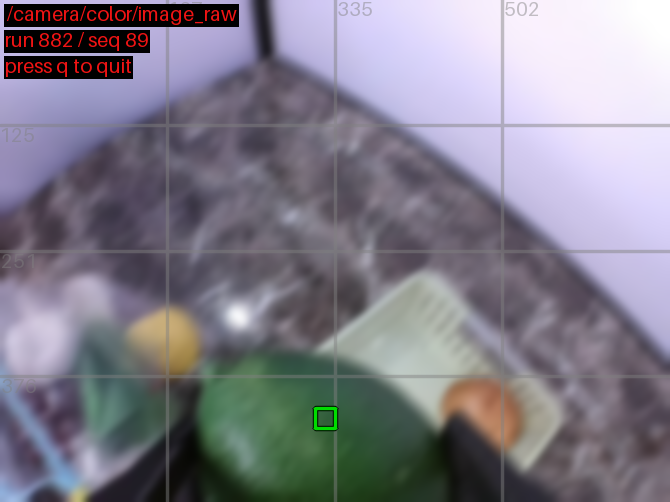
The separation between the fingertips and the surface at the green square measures 3 cm.
